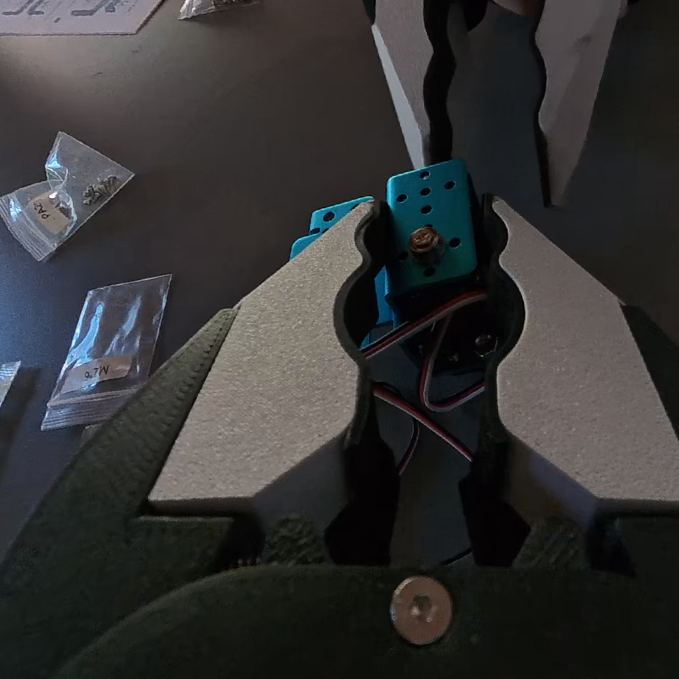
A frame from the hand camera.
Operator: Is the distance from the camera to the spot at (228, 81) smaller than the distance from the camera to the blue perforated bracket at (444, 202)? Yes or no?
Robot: No
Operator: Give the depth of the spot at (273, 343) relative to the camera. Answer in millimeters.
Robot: Approx. 92 mm
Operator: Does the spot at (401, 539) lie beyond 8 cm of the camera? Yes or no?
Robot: Yes
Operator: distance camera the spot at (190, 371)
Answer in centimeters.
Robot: Approx. 9.0 cm
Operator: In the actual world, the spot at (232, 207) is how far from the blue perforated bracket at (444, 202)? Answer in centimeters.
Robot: Approx. 13.7 cm
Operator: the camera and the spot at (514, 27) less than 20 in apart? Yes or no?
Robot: Yes
